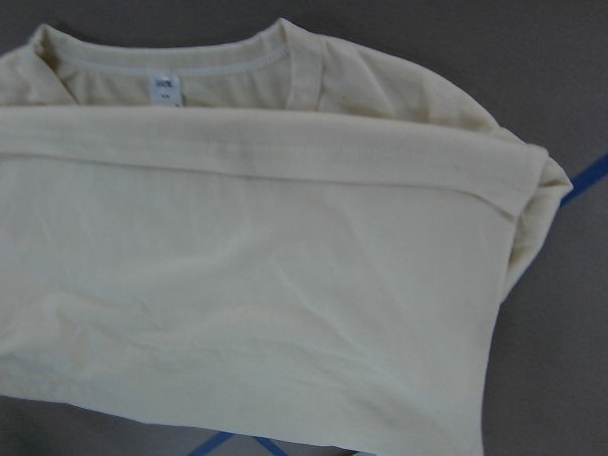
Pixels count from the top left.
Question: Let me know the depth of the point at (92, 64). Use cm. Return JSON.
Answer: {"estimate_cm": 28.7}

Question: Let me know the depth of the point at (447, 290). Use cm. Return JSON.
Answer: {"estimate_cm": 29.2}

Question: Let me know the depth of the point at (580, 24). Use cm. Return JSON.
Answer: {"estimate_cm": 23.0}

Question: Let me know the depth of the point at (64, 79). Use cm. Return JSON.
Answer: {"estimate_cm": 29.4}

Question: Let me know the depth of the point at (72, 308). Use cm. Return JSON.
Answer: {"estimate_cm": 35.6}

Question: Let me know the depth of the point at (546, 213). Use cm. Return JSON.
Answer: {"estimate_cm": 25.4}

